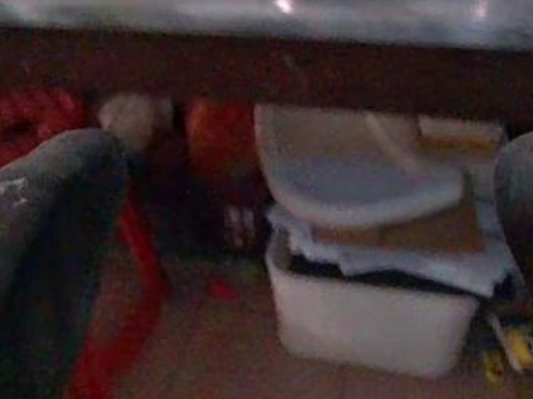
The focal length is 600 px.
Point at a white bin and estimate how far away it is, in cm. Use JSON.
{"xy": [334, 319], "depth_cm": 90.1}
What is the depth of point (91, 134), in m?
0.092
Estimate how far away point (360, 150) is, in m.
0.975
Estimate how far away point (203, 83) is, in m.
0.467
